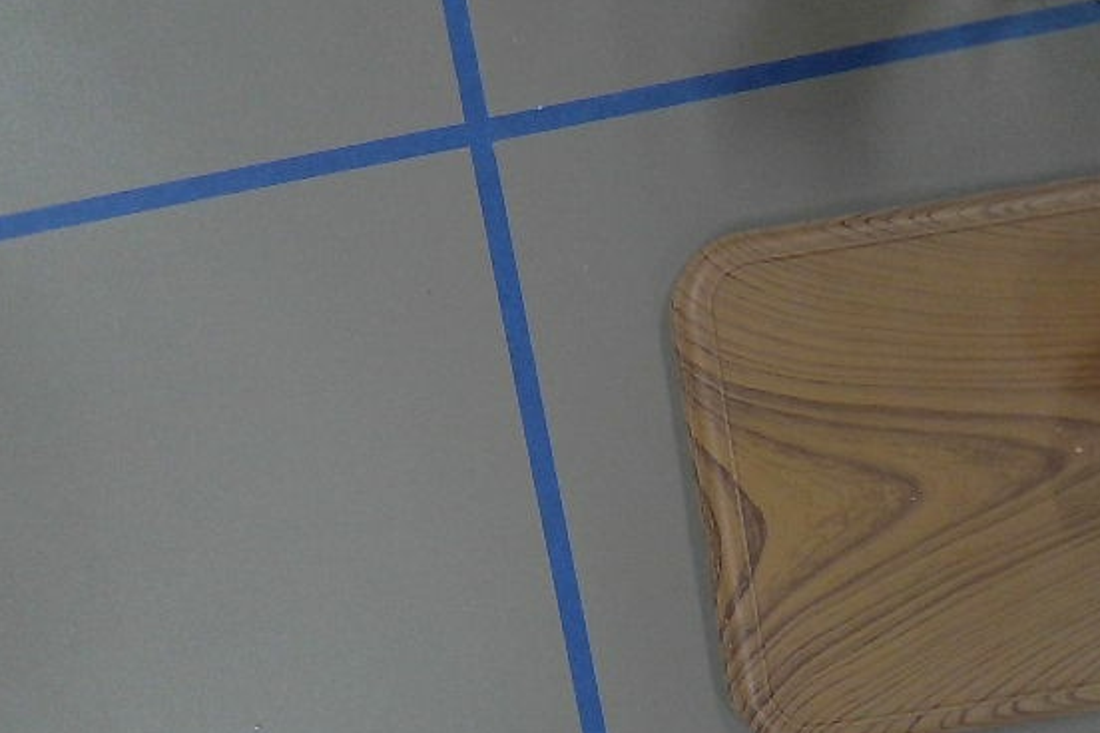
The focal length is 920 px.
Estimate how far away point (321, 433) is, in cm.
39.7
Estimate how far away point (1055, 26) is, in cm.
38.5
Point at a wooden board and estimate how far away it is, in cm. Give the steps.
Position in the image: (927, 415)
Opposite edges: (911, 209), (992, 724)
Apparent size = √((992 - 911)² + (724 - 209)²) = 521 px
Actual size ≈ 21.5 cm
Depth = focal length × actual size / apparent size = 920 × 21.5 / 521 = 38.0 cm
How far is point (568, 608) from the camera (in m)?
0.398
